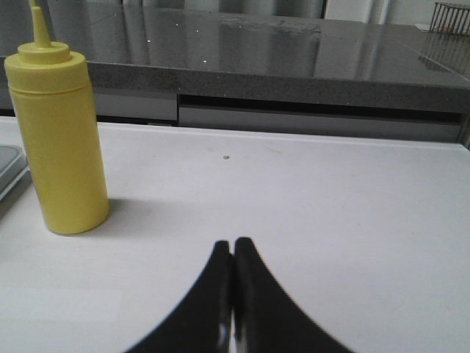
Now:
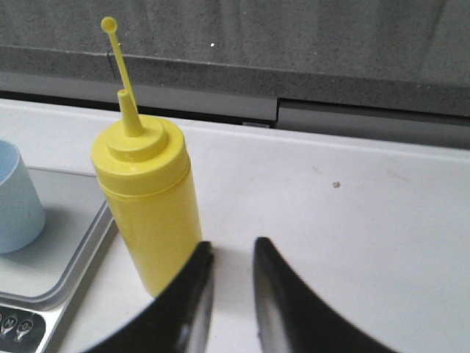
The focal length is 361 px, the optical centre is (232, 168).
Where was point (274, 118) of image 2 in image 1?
[175, 118]
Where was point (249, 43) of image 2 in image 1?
[151, 55]
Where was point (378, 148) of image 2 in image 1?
[260, 135]
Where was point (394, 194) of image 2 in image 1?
[271, 161]
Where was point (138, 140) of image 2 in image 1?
[46, 49]
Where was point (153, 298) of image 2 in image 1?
[55, 234]
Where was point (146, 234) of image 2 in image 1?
[49, 140]
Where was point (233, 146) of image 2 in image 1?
[139, 136]
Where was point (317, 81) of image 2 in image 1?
[206, 78]
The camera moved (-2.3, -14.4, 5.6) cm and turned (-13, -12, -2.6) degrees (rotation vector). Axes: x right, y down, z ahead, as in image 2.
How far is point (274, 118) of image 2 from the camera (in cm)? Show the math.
Match in image 1: (175, 118)
Lens distortion: small
With the camera's turn undone = (175, 118) rotated by (13, 12, 2.6) degrees = (255, 30)
Parallax in y = 30 - 118 = -88 px
Pixels from centre = 30 - 168 = -138 px
Depth = (focal length * move down - pixels from centre * move ahead) / parallax = (361 * (-14.4) - (-138) * 5.6) / (-88) = (-5198.4 - (-772.8)) / (-88) = -4425.6 / (-88) = 50.3 cm
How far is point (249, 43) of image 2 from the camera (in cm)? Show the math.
Match in image 1: (151, 55)
Lens distortion: small
With the camera's turn undone = (151, 55) rotated by (13, 12, 2.6) degrees = (231, -42)
Parallax in y = -42 - 43 = -85 px
Pixels from centre = -42 - 168 = -210 px
Depth = (focal length * move down - pixels from centre * move ahead) / parallax = (361 * (-14.4) - (-210) * 5.6) / (-85) = (-5198.4 - (-1176)) / (-85) = -4022.4 / (-85) = 47.3 cm
